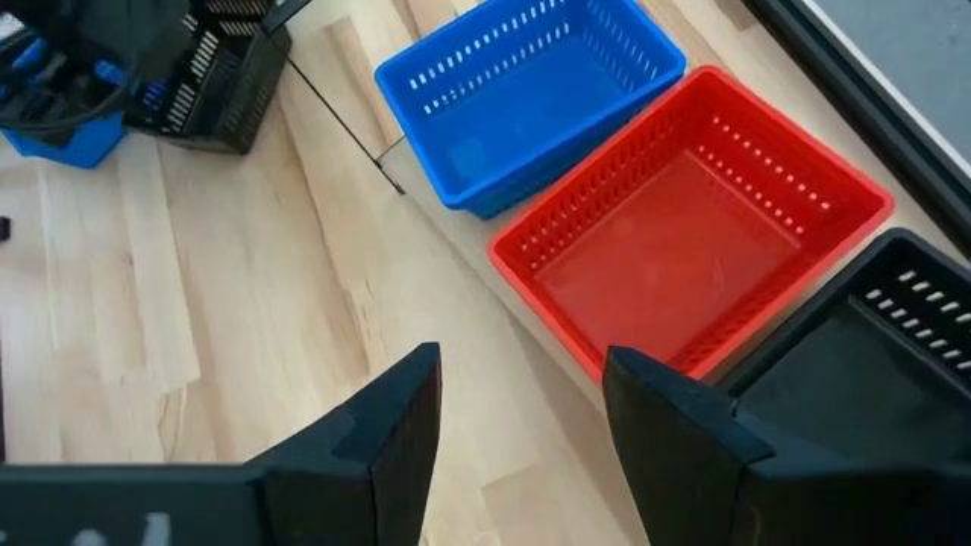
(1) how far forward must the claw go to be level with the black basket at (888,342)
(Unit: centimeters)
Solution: The along-axis distance from the fingertips to the black basket at (888,342) works out to 13.2 centimeters.
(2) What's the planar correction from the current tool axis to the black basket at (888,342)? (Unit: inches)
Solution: The in-plane displacement from the gripper axis to the black basket at (888,342) amounts to 7.9 inches right and 2.6 inches down.
